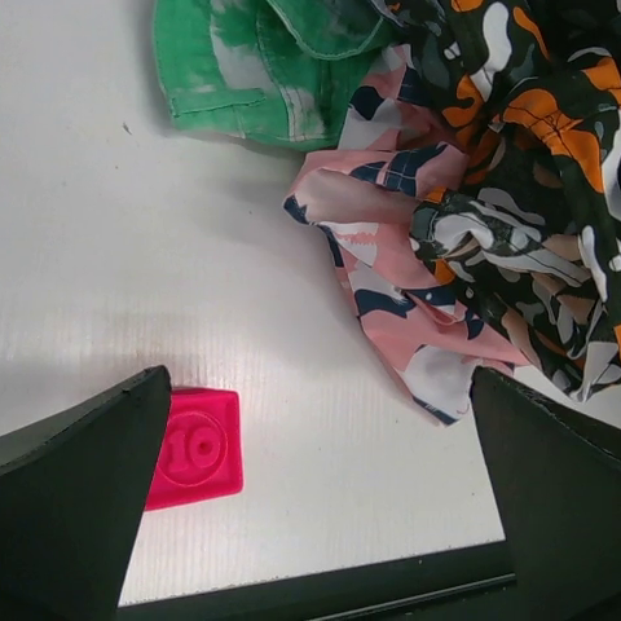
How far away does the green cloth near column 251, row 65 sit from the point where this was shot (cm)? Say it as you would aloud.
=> thirty-one centimetres
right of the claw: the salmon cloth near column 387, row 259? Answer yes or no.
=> yes
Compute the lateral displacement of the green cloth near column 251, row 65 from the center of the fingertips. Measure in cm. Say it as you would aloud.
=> four centimetres left
